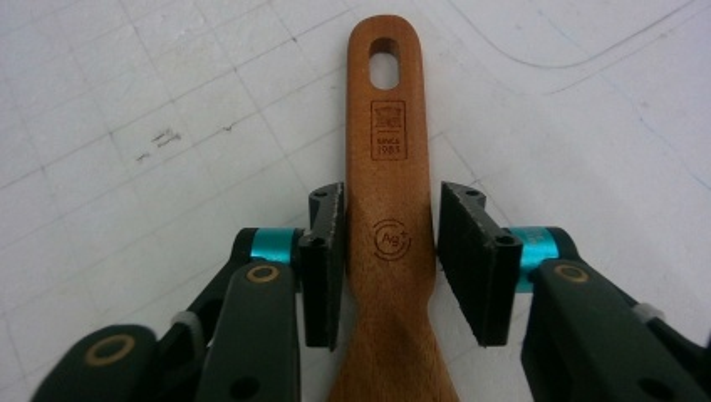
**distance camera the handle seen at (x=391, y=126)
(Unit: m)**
0.113 metres.

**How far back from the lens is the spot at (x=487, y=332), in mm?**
Depth: 72 millimetres.

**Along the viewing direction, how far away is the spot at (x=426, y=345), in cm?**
It's about 8.4 centimetres away.

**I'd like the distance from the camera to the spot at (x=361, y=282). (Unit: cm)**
I'd say 9.1 centimetres.

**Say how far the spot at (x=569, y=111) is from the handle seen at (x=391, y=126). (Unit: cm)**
That's roughly 6.2 centimetres.

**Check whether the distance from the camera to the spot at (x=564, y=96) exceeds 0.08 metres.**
yes

